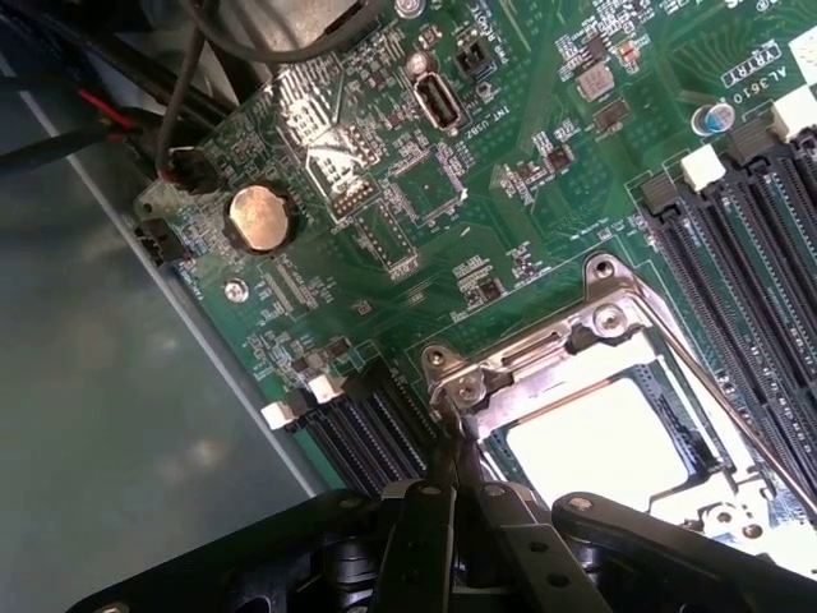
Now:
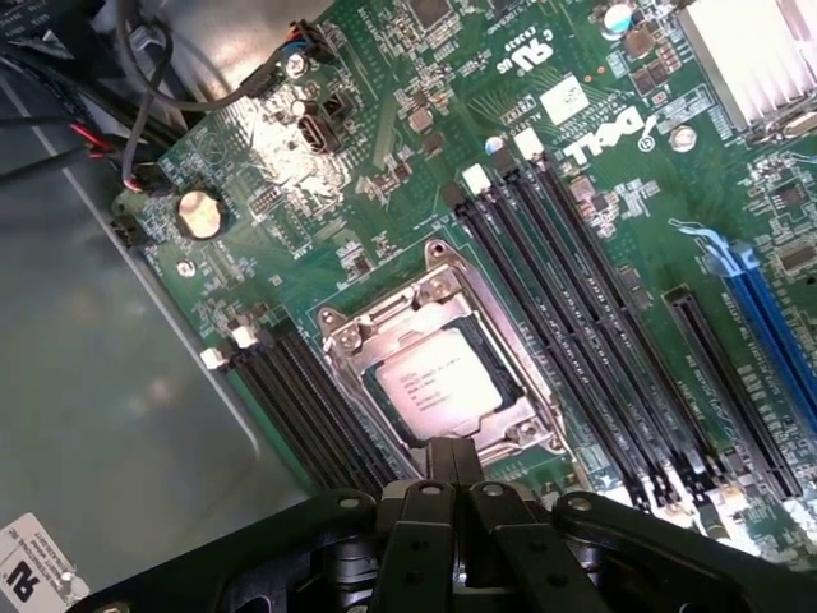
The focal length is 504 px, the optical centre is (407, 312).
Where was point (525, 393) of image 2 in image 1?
[722, 467]
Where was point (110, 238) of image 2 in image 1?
[134, 250]
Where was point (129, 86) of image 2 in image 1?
[157, 43]
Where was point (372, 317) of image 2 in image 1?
[505, 361]
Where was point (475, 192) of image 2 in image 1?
[698, 186]
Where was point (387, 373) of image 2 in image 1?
[523, 437]
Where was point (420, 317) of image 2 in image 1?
[578, 362]
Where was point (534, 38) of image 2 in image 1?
out of view
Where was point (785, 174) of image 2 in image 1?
out of view
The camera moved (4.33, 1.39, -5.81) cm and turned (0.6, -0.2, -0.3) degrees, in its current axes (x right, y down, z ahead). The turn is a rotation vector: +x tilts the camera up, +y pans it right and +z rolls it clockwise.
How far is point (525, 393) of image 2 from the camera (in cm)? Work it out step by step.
Same point in image 1: (722, 467)
Lens distortion: small
With the camera's turn undone = (722, 467) rotated by (-0.6, 0.2, 0.3) degrees = (725, 475)
Shift in x = 725 − 525 = 200 px
Pixels from centre = 725 − 407 = 318 px
Depth = (focal length × move right − pixels from centre × move ahead) ÷ shift = (504 × 4.33 − 318 × (-5.81)) ÷ 200 = (2182.32 − (-1847.58)) ÷ 200 = 4029.9 ÷ 200 = 20.1 cm
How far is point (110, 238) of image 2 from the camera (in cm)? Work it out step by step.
Same point in image 1: (134, 250)
Lens distortion: small
With the camera's turn undone = (134, 250) rotated by (-0.6, 0.2, 0.3) degrees = (137, 254)
Shift in x = 137 − 110 = 27 px
Pixels from centre = 137 − 407 = -270 px
Depth = (focal length × move right − pixels from centre × move ahead) ÷ shift = (504 × 4.33 − (-270) × (-5.81)) ÷ 27 = (2182.32 − 1568.7) ÷ 27 = 613.62 ÷ 27 = 22.7 cm
